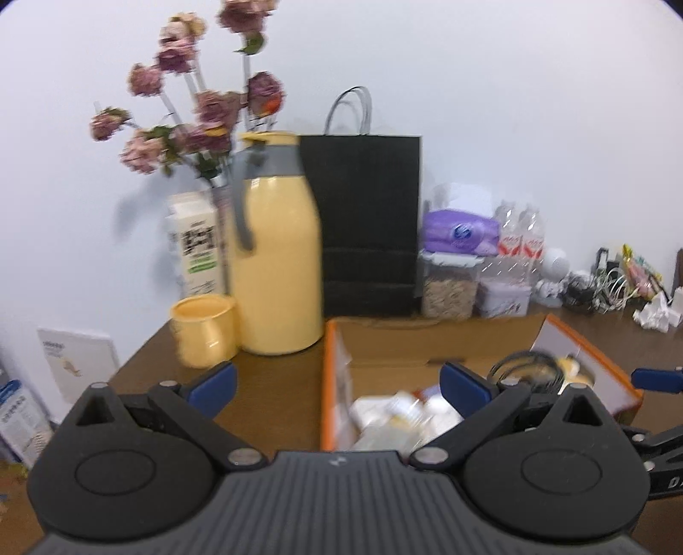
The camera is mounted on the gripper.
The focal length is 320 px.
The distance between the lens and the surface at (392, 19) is 50.2 cm.
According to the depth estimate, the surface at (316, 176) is 53.0 cm from the camera.
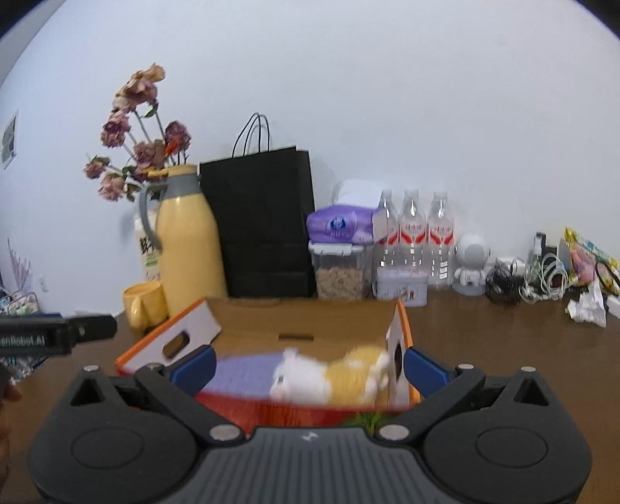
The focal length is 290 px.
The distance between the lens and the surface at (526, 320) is 43.5 cm.
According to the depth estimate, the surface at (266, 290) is 64.8 cm from the camera.
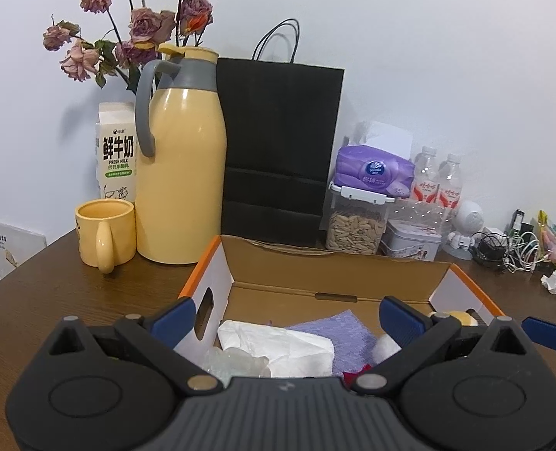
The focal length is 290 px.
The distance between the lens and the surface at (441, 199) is 55.7 cm.
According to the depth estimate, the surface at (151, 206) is 37.8 cm from the camera.
